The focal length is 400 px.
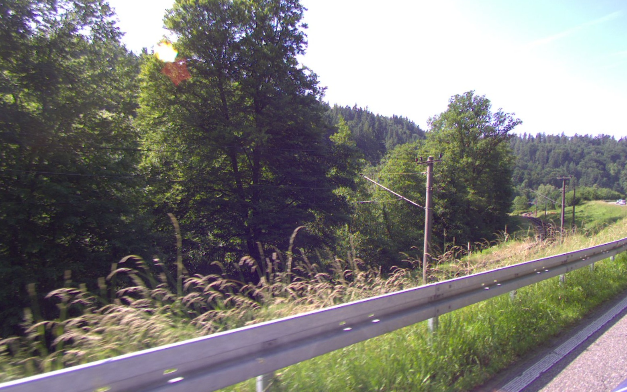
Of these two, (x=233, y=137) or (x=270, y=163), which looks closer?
(x=233, y=137)

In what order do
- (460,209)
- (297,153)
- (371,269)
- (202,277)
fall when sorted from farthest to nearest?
(460,209), (371,269), (297,153), (202,277)

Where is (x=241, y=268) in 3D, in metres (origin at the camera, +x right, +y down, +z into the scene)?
(-5.09, 4.90, 27.84)

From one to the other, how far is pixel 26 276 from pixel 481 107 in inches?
3100

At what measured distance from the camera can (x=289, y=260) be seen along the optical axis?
3379 centimetres

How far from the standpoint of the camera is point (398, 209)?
57018mm

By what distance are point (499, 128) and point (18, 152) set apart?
79.6 m

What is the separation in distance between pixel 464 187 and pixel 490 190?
1392 centimetres

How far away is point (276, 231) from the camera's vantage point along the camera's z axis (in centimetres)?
2737

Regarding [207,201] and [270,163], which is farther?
[270,163]

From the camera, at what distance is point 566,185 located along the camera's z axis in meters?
46.5

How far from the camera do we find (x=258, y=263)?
2842cm

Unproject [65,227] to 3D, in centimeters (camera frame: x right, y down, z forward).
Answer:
(-1175, 143, 1840)

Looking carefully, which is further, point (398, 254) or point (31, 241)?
point (398, 254)

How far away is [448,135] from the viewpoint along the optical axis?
264ft

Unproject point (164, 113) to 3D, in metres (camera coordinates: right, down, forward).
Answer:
(-11.48, -6.08, 30.41)

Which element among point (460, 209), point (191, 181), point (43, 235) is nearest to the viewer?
point (43, 235)

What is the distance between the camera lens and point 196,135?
100ft

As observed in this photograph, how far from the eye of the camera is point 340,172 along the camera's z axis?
125 ft

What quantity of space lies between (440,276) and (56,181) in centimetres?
2713

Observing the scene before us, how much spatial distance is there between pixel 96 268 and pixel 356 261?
95.8ft

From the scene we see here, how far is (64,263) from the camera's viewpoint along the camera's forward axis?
2102 cm

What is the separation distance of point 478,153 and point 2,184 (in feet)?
253
